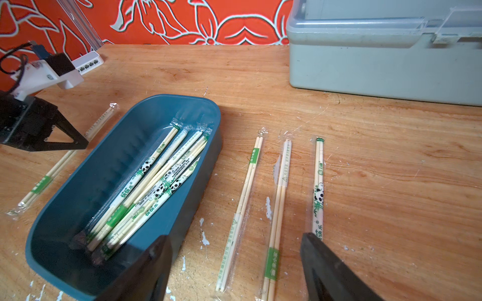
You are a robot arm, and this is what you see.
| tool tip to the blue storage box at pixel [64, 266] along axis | 4.4 cm |
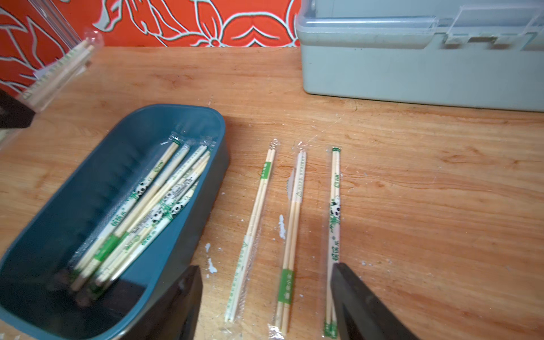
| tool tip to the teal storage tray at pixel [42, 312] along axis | 3.3 cm |
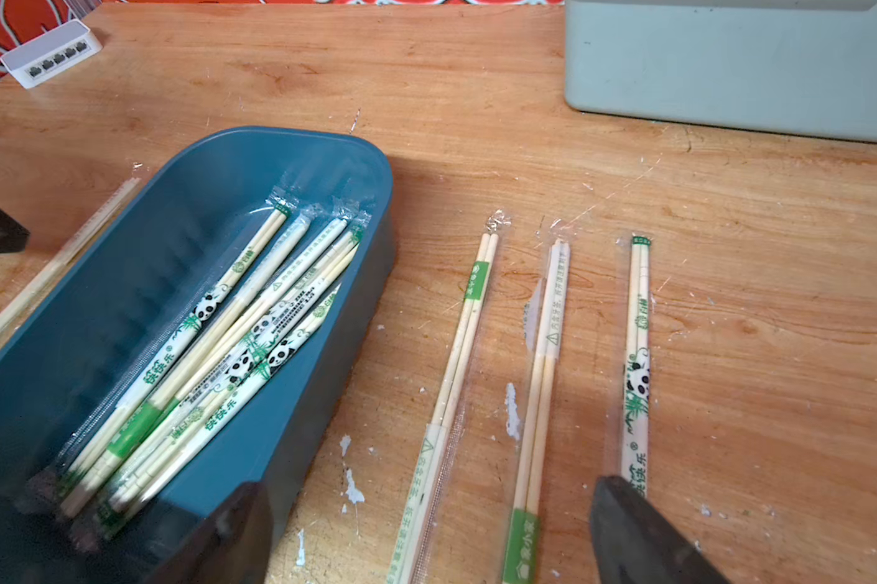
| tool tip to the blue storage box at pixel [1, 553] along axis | 4.5 cm |
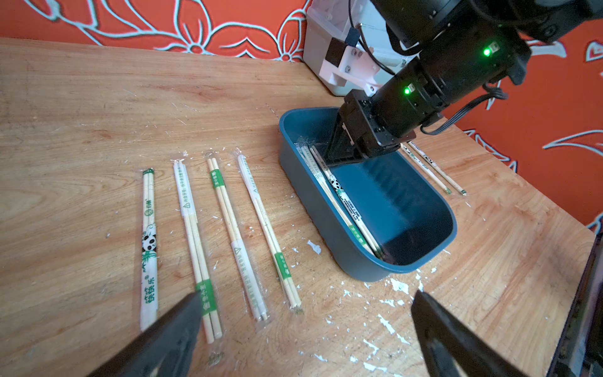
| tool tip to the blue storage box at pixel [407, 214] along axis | 19.6 cm |
